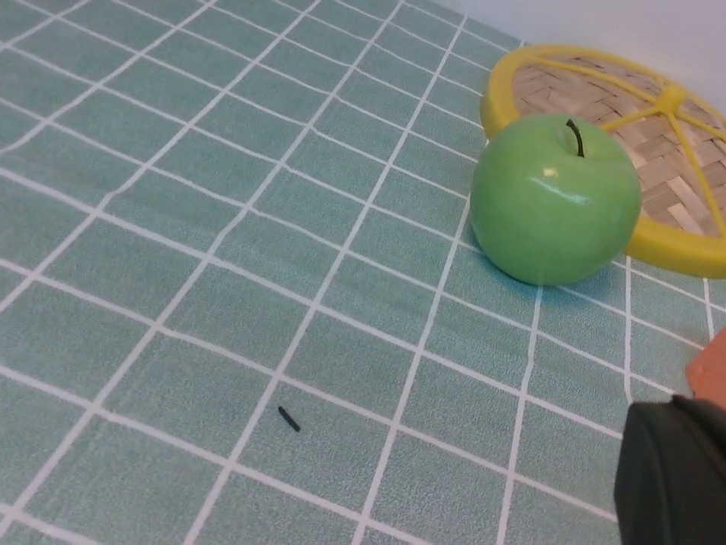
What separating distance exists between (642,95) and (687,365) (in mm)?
199

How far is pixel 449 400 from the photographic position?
0.275 meters

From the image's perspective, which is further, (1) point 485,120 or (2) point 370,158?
(1) point 485,120

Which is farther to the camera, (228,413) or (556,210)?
(556,210)

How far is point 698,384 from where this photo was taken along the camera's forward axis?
1.038 feet

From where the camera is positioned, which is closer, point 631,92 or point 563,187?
point 563,187

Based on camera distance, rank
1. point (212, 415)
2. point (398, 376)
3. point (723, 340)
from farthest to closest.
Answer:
point (723, 340)
point (398, 376)
point (212, 415)

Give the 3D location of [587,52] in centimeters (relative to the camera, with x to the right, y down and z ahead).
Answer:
(17.3, -16.9, 52.0)

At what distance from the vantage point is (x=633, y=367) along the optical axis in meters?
0.321

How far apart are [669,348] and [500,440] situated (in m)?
0.126

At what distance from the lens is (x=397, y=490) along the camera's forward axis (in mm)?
241

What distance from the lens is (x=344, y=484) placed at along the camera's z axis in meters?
0.238

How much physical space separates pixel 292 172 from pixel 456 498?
0.594ft

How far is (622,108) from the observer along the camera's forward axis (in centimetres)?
43.1

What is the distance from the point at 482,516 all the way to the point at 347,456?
5.3 cm

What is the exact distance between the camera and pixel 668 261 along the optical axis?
1.248ft

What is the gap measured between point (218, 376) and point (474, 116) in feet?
0.874

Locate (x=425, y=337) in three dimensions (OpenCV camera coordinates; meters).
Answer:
(0.027, 0.029, 0.295)

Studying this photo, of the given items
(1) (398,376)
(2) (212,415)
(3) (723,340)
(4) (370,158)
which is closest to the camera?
(2) (212,415)

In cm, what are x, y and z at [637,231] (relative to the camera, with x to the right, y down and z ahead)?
(15.3, -2.3, 37.3)

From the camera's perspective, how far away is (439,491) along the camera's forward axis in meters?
0.245

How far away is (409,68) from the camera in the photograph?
45.9 centimetres

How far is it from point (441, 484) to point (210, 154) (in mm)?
192
